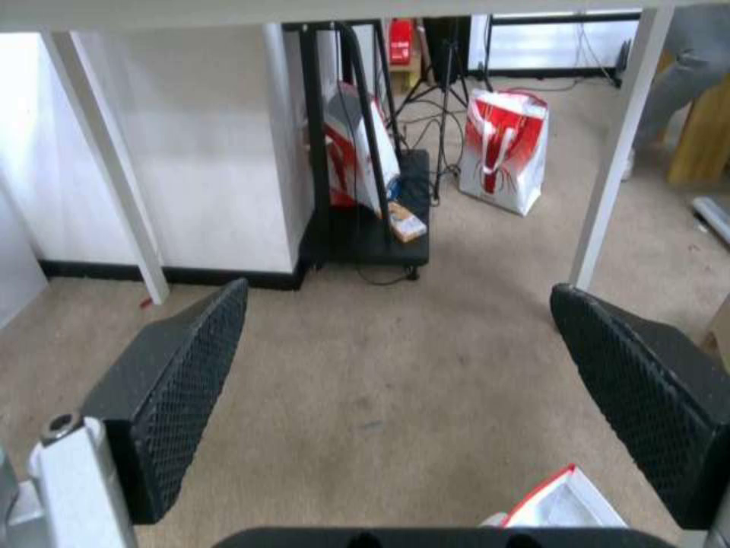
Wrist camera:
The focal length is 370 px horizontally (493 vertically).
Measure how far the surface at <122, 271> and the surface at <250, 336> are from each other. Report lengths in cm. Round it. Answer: around 54 centimeters
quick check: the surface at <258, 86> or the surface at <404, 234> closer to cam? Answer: the surface at <258, 86>
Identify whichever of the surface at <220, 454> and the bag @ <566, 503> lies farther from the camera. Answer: the surface at <220, 454>
